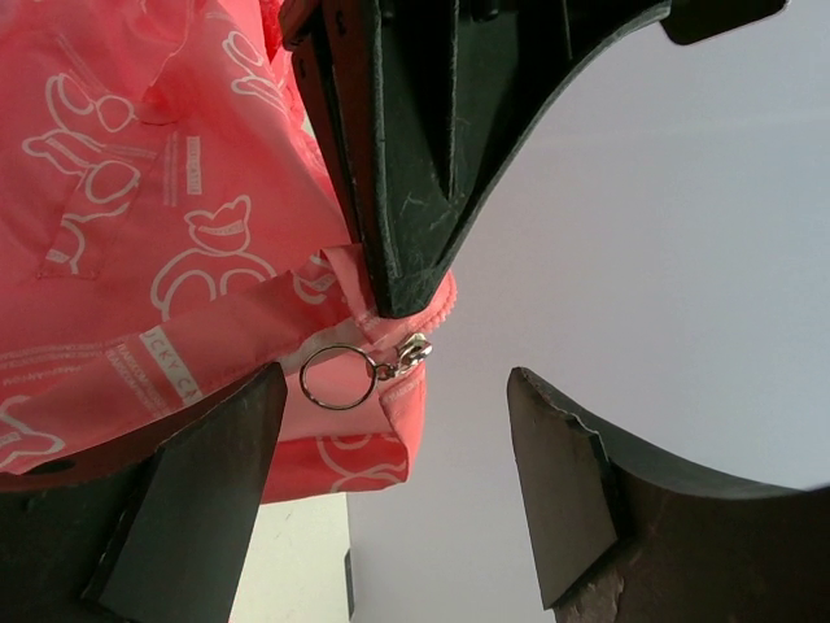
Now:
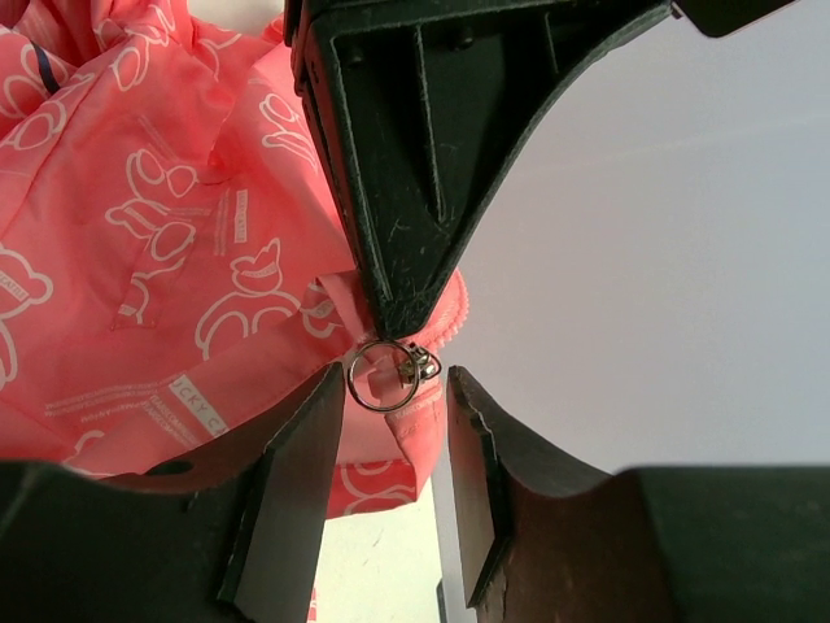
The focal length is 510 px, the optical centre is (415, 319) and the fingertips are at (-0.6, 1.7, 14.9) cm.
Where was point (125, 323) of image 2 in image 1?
[55, 272]
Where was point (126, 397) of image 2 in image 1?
[64, 359]
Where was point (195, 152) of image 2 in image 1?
[126, 85]
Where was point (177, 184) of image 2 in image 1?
[109, 118]
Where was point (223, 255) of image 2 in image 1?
[175, 205]
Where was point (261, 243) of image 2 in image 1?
[222, 198]
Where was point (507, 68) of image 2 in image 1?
[520, 46]
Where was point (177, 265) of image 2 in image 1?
[119, 210]
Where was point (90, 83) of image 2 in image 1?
out of view
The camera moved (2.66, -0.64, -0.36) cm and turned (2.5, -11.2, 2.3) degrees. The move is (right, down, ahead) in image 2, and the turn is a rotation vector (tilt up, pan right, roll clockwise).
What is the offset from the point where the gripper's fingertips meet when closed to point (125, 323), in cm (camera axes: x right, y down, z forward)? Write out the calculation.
In image 1: (55, 272)
Lens distortion: small
With the camera's turn undone = (55, 272) rotated by (-2.5, 11.2, -2.3) degrees = (187, 309)
Shift in x = 187 - 125 = 62 px
Pixels from centre = 187 - 415 = -228 px
Depth = (focal length * move right - pixels from centre * move ahead) / shift = (510 * 2.66 - (-228) * (-0.36)) / 62 = (1356.6 - 82.08) / 62 = 1274.52 / 62 = 20.6 cm
Right of the camera ~ -11.9 cm
Down from the camera ~ 0.2 cm
Offset = (right, down, depth) - fingertips = (-11.9, 0.2, 20.6) - (-0.6, 1.7, 14.9) = (-11.3, -1.5, 5.7) cm
Between the fingers? no
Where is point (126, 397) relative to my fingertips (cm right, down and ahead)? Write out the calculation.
In image 1: (64, 359)
Lens distortion: small
With the camera's turn undone = (64, 359) rotated by (-2.5, 11.2, -2.3) degrees = (196, 387)
Shift in x = 196 - 126 = 70 px
Pixels from centre = 196 - 415 = -219 px
Depth = (focal length * move right - pixels from centre * move ahead) / shift = (510 * 2.66 - (-219) * (-0.36)) / 70 = (1356.6 - 78.84) / 70 = 1277.76 / 70 = 18.3 cm
Right of the camera ~ -10.5 cm
Down from the camera ~ 2.9 cm
Offset = (right, down, depth) - fingertips = (-10.5, 2.9, 18.3) - (-0.6, 1.7, 14.9) = (-9.9, 1.2, 3.4) cm
Between the fingers? no
